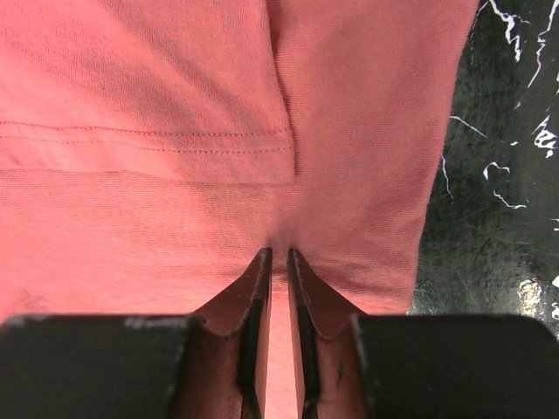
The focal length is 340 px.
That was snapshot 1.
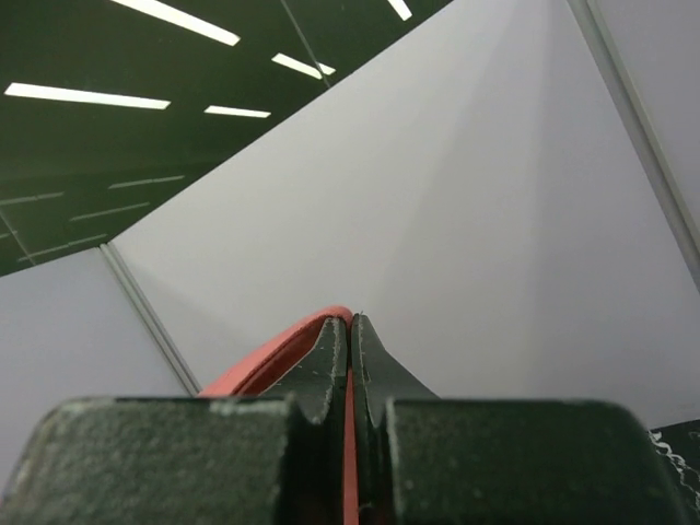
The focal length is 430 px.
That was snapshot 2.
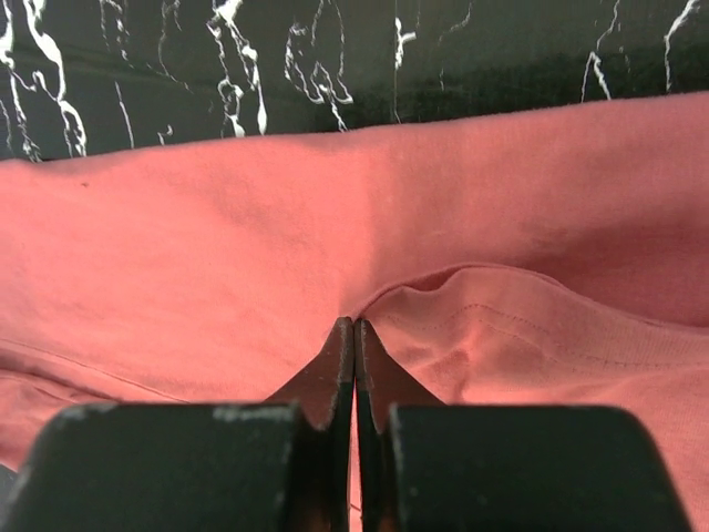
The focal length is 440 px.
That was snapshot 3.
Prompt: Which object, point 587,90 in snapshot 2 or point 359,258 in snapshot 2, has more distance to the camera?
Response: Point 359,258 in snapshot 2, it's more distant.

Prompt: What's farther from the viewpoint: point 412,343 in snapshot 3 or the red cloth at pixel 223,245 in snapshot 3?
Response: the red cloth at pixel 223,245 in snapshot 3

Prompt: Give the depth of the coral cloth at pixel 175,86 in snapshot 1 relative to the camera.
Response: Around 0.120 meters.

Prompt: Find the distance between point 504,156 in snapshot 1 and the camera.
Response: 0.118 meters or so.

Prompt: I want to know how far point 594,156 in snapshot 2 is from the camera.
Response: The depth is 0.762 meters.

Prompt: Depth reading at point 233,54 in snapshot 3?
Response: Around 0.187 meters.

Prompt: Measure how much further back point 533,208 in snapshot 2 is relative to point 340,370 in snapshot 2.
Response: It's 0.721 meters deeper.

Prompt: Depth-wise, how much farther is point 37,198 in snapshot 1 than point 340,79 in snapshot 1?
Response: Around 0.047 meters, I think.

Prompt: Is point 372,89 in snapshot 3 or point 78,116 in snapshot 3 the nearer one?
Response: Point 372,89 in snapshot 3 is closest.

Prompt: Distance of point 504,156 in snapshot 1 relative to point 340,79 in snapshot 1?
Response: Somewhere around 0.063 meters.

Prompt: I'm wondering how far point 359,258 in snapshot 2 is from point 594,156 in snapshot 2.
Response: Best guess: 0.494 meters.

